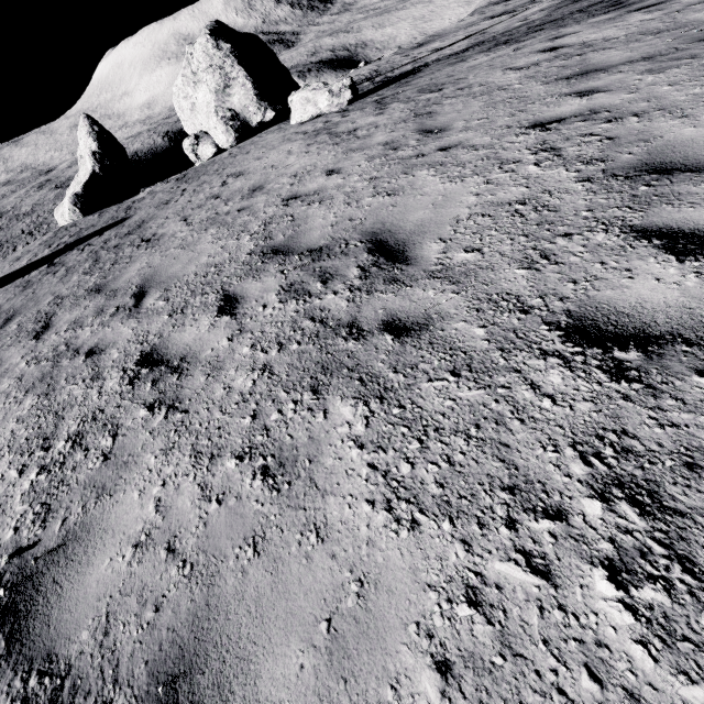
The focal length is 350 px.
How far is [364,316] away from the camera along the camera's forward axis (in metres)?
3.09

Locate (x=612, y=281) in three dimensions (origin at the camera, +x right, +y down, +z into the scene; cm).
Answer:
(178, -49, 241)

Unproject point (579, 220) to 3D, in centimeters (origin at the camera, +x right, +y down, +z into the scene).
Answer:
(193, -112, 300)

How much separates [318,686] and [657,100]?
20.4 ft

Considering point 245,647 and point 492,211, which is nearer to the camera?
point 245,647

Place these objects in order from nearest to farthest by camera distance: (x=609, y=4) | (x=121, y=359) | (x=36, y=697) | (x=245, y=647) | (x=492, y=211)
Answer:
(x=245, y=647)
(x=36, y=697)
(x=492, y=211)
(x=121, y=359)
(x=609, y=4)

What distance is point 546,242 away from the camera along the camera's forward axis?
295cm

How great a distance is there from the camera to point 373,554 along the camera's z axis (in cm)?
171

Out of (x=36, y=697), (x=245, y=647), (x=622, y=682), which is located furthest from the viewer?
(x=36, y=697)

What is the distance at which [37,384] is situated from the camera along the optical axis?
439 cm

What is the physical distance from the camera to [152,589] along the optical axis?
1.97 meters

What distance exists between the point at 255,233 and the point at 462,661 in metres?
5.72

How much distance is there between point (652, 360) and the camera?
192 centimetres

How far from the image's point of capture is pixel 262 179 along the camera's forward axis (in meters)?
8.70

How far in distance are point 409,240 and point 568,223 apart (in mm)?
1460

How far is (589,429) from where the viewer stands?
177 cm

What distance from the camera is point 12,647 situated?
1.99 m

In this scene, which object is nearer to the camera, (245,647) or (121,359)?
(245,647)

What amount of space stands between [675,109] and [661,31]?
13.4 feet

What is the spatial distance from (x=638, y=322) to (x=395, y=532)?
188 centimetres

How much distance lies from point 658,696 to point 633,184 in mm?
3560

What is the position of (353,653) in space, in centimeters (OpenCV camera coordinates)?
(1, 126, 147)

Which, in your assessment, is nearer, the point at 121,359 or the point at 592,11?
the point at 121,359
